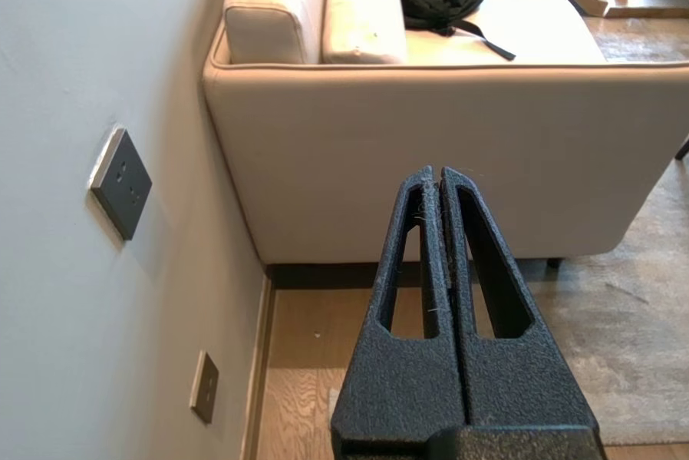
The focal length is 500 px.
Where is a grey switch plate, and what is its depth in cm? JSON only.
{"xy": [207, 374], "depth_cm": 76.7}
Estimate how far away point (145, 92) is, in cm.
57.1
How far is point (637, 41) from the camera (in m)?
2.042
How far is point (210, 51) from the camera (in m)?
0.770
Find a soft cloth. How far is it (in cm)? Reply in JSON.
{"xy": [364, 40], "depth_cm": 86.2}
